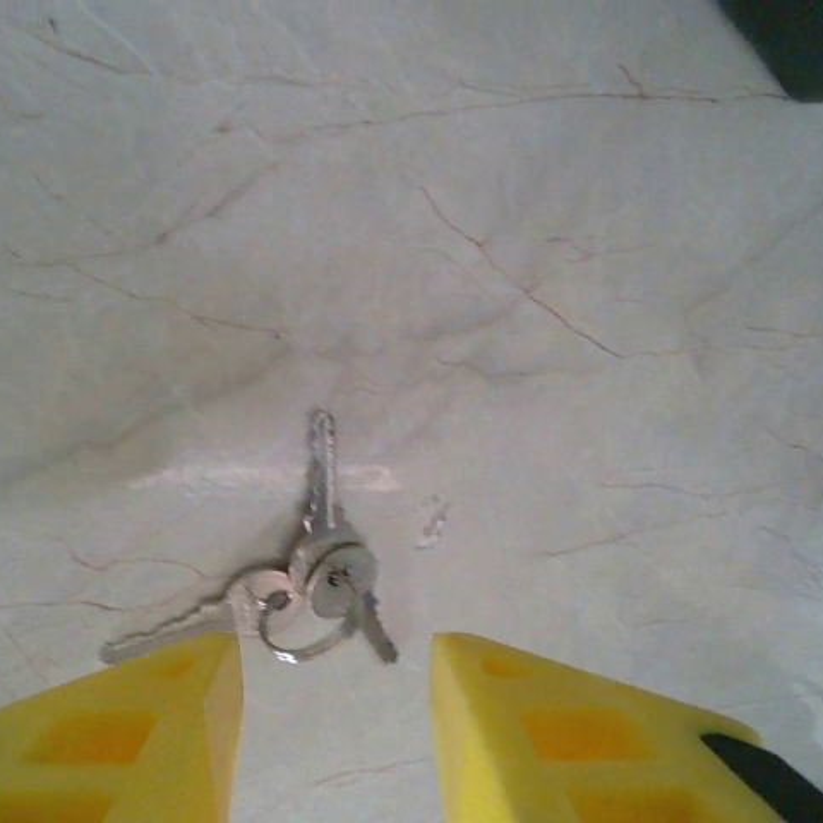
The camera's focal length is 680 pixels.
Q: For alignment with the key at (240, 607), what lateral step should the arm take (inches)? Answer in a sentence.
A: The horizontal offset in the image from the tool tip to the key at (240, 607) is 0.7 in to the left.
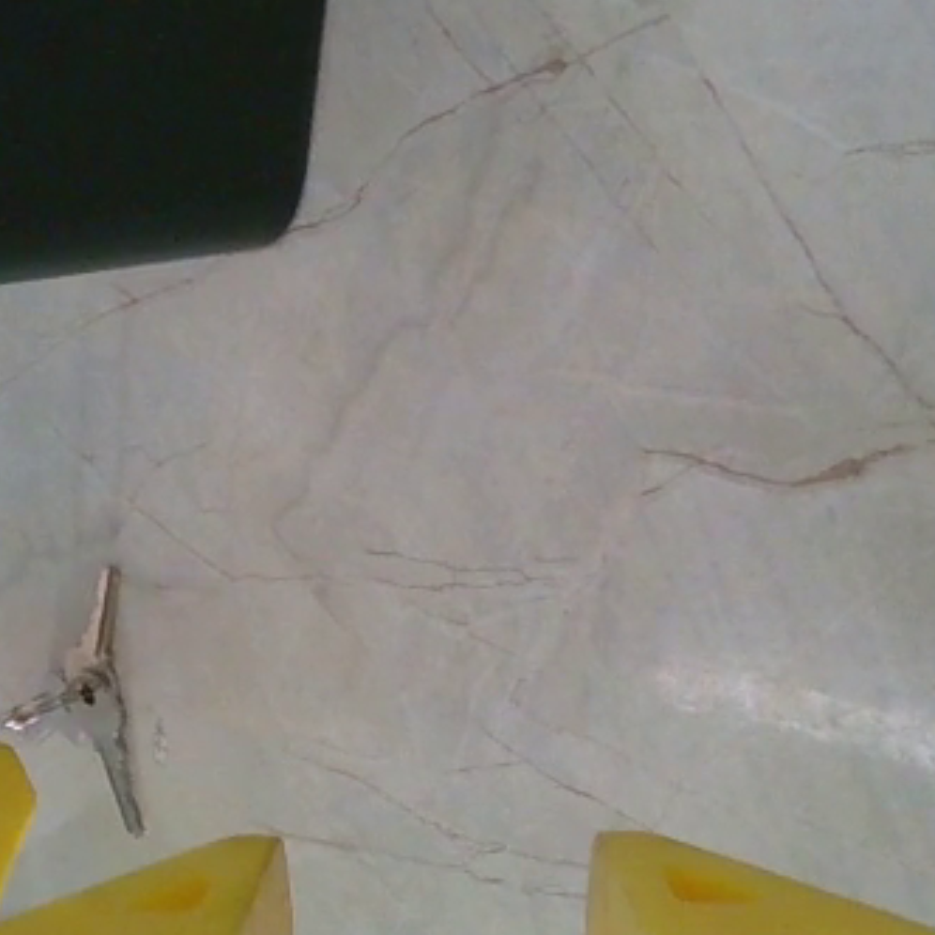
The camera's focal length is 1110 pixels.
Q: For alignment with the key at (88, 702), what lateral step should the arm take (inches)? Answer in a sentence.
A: The horizontal offset in the image from the tool tip to the key at (88, 702) is 2.9 in to the left.
